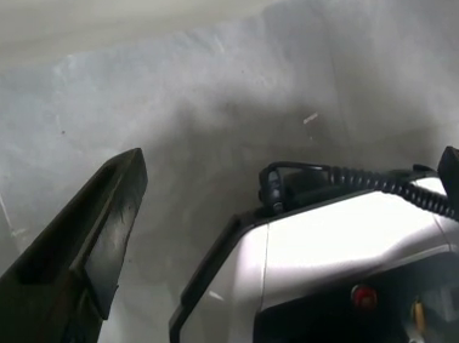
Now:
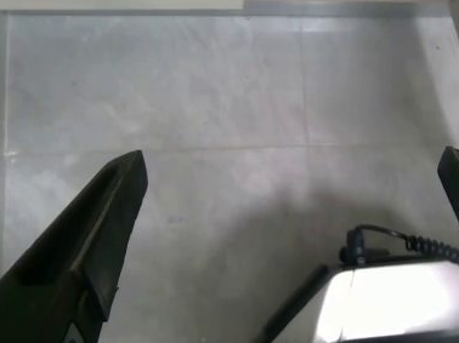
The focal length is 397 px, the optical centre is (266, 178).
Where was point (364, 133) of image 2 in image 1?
[408, 121]
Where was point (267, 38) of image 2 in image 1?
[283, 23]
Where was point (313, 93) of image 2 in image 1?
[347, 84]
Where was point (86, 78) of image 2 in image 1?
[76, 121]
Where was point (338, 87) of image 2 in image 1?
[374, 71]
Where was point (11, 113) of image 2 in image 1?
[1, 184]
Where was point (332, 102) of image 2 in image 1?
[369, 90]
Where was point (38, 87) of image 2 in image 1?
[21, 146]
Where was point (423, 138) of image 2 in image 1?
out of view
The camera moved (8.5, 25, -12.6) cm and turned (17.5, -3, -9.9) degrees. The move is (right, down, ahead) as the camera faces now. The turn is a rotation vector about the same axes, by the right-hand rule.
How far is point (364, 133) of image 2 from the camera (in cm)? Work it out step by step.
Match in image 1: (408, 121)
Lens distortion: small
Without the rotation = (408, 121) rotated by (-17.5, 3, 9.9) degrees = (431, 271)
Disparity in y = 271 − 133 = 138 px
Pixels from centre = 271 − 178 = 93 px
Depth = (focal length × move down − pixels from centre × move ahead) / disparity = (397 × 25 − 93 × (-12.6)) / 138 = (9925 − (-1171.8)) / 138 = 11096.8 / 138 = 80.4 cm
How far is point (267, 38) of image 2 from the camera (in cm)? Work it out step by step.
Match in image 1: (283, 23)
Lens distortion: small
Without the rotation = (283, 23) rotated by (-17.5, 3, 9.9) degrees = (317, 157)
Disparity in y = 157 − 38 = 119 px
Pixels from centre = 157 − 178 = -21 px
Depth = (focal length × move down − pixels from centre × move ahead) / disparity = (397 × 25 − (-21) × (-12.6)) / 119 = (9925 − 264.6) / 119 = 9660.4 / 119 = 81.2 cm
